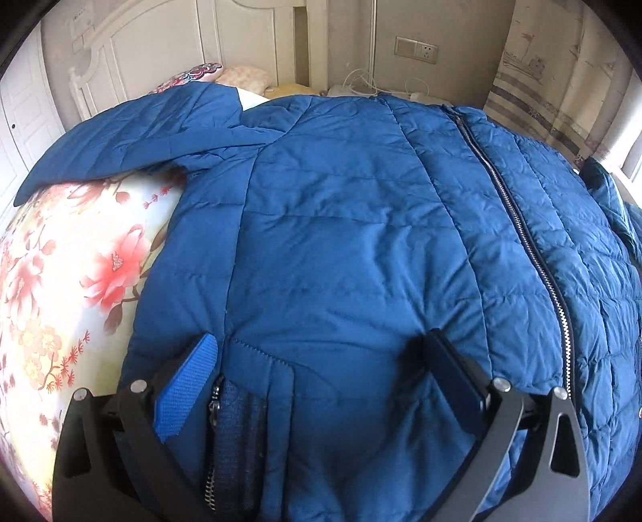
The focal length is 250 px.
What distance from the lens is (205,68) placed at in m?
0.603

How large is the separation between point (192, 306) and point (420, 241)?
0.134 m

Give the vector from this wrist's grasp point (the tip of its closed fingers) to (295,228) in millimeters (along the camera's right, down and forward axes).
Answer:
(-14, -56, 15)

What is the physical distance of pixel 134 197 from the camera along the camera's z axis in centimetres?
17.4

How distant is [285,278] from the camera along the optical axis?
12.8 cm

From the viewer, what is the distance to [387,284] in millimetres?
127

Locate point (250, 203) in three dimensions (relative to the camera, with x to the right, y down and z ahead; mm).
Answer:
(-46, -41, 157)

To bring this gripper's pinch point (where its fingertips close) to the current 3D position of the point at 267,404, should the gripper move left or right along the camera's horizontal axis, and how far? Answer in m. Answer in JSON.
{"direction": "left", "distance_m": 0.023}

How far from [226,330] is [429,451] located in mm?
114

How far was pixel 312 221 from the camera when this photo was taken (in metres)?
0.148

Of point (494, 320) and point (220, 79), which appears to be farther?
point (220, 79)

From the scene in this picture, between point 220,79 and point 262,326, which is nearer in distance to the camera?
point 262,326

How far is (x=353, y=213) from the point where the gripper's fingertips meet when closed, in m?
0.074

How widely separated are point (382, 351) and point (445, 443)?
0.190ft

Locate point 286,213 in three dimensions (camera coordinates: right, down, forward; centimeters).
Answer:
(-2.1, -3.2, 15.2)

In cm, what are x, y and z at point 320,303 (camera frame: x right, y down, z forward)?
(0.1, 1.9, 12.0)

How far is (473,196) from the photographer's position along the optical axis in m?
0.170

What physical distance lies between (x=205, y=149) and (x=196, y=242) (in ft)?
0.289

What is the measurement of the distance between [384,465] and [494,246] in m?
0.149

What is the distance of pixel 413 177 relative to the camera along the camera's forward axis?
178mm

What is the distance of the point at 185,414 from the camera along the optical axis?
0.070m

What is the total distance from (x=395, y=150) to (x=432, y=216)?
0.085m

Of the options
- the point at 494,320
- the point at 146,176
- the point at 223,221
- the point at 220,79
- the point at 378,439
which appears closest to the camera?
the point at 378,439

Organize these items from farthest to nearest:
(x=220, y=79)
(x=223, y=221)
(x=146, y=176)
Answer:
(x=220, y=79) > (x=146, y=176) > (x=223, y=221)

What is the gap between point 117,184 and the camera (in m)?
0.169

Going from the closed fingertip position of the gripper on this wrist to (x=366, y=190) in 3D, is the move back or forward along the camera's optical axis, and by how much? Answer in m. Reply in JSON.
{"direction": "forward", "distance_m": 0.036}
